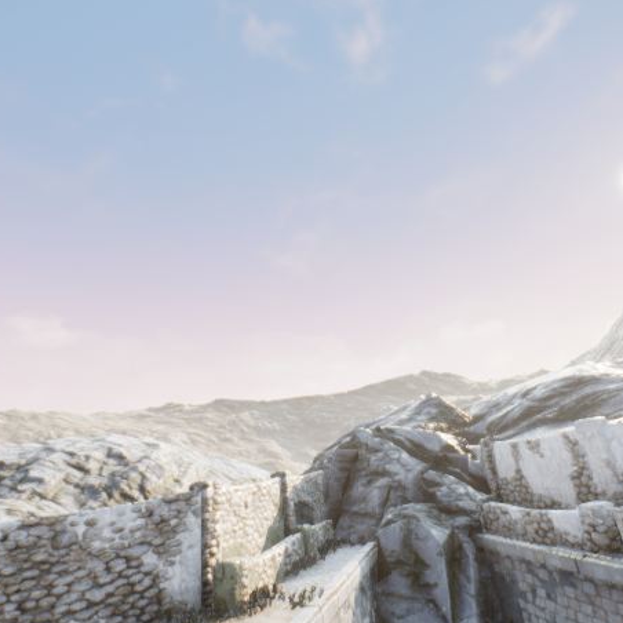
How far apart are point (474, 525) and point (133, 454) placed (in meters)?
16.3

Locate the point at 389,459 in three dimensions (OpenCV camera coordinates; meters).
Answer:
(3.75, 6.73, 20.86)

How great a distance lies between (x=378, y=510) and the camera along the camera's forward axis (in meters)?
19.3

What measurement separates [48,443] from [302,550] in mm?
15672

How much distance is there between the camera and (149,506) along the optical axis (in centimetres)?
1333

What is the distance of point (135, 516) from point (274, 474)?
23.3ft

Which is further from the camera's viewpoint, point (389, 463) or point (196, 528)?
point (389, 463)

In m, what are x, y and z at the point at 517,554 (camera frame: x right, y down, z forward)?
(6.67, 7.70, 14.35)

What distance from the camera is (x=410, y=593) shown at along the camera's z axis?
16462mm

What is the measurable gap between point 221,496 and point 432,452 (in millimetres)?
10755

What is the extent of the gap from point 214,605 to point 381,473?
9.49m

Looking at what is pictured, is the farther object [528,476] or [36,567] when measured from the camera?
[528,476]

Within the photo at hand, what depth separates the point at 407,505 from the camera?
18.5 m

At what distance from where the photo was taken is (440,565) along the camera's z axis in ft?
53.7

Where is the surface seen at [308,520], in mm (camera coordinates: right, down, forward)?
(57, 9016, 20565)

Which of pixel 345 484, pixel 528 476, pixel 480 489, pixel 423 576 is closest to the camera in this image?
pixel 528 476

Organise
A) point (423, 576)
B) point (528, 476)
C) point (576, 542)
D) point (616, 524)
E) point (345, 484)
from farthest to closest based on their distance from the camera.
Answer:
point (345, 484) → point (423, 576) → point (528, 476) → point (576, 542) → point (616, 524)

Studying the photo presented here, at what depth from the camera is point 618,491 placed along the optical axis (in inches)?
462

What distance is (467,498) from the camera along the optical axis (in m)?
18.4

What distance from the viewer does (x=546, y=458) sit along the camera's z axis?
1438 centimetres

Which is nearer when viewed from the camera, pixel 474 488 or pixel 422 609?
pixel 422 609

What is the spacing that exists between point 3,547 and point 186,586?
448 centimetres

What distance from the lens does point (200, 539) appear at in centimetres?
1339
